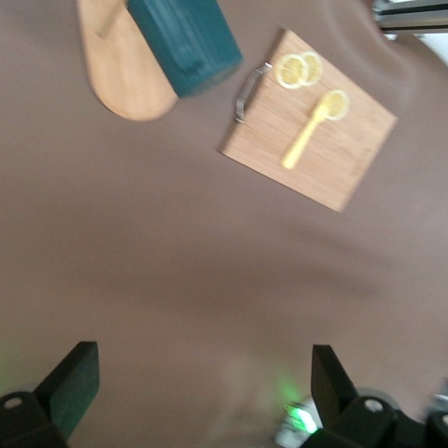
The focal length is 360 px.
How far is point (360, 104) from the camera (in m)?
0.735
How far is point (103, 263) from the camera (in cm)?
67.7
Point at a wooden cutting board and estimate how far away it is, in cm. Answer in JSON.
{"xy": [341, 151], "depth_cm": 76.4}
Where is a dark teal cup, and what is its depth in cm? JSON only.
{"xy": [189, 37], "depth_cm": 31.2}
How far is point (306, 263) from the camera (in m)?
0.882
